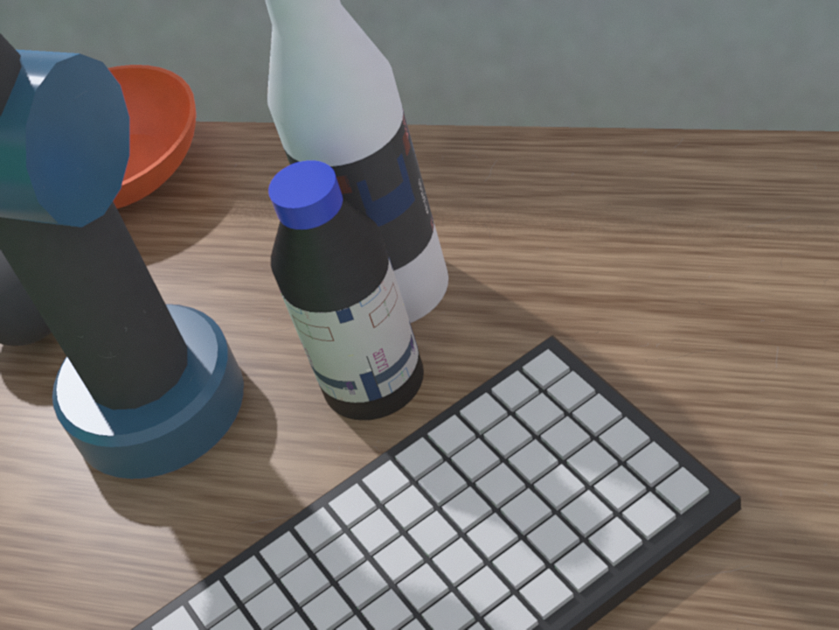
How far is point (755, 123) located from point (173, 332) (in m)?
0.459

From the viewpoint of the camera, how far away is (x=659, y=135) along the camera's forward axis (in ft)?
2.491

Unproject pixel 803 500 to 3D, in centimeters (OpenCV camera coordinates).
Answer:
(16.8, 8.1, 58.5)

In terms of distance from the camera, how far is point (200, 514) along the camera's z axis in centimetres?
64.7

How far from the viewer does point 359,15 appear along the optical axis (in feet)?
3.059

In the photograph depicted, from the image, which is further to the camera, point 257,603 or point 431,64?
point 431,64

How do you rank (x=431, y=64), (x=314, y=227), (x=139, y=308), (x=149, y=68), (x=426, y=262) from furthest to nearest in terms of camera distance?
1. (x=431, y=64)
2. (x=149, y=68)
3. (x=426, y=262)
4. (x=139, y=308)
5. (x=314, y=227)

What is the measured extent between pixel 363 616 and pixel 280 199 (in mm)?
183

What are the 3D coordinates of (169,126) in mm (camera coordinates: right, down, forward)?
(-158, -119, 843)

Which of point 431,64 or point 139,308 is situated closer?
point 139,308

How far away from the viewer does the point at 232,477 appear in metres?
0.658

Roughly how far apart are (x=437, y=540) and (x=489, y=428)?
0.065m

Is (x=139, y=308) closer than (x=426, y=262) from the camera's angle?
Yes

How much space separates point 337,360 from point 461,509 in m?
0.093

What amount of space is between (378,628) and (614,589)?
10.1 centimetres

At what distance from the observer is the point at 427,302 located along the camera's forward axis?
70.0 cm

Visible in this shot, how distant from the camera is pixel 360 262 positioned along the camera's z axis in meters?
0.597

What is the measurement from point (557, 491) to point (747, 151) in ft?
0.820

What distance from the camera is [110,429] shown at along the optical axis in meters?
0.648

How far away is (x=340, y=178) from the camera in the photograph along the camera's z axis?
62.6cm

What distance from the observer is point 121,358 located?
0.629 m

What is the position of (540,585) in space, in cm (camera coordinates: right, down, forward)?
(5.1, 11.4, 56.4)

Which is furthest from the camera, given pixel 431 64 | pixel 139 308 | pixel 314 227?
pixel 431 64
